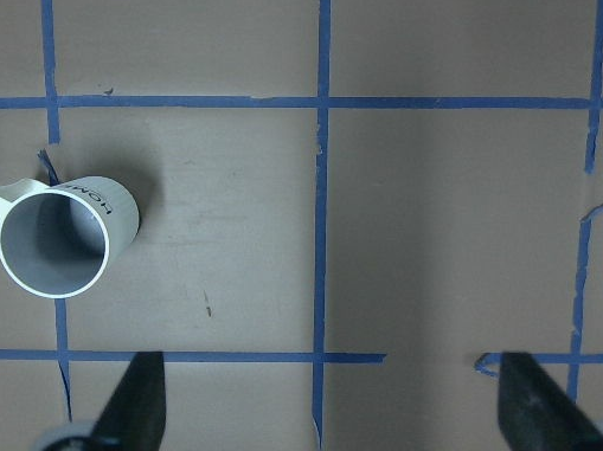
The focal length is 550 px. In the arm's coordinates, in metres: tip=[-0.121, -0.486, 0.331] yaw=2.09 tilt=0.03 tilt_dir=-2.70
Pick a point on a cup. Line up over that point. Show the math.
Cup: at (57, 239)
Spot straight below the gripper: (301, 202)
Error right in the image ≈ -0.215 m
Error up in the image ≈ -0.026 m
Image right, in the arm's axes = (cos(yaw), sin(yaw)) = (cos(2.09), sin(2.09)) = (-0.496, 0.868)
Image up, in the arm's axes = (-sin(yaw), cos(yaw)) = (-0.868, -0.496)
Move = error right × image right + error up × image up = -0.215 × (-0.496, 0.868) + (-0.026) × (-0.868, -0.496) = (0.129, -0.174) m
Target = tip + move = (-0.121, -0.486) + (0.129, -0.174) = (0.008, -0.660) m
Distance to move = √(0.129² + (-0.174)²) = 0.217 m
Lined up to begin with (within 0.02 m)? 0.217 ≥ 0.02, so no
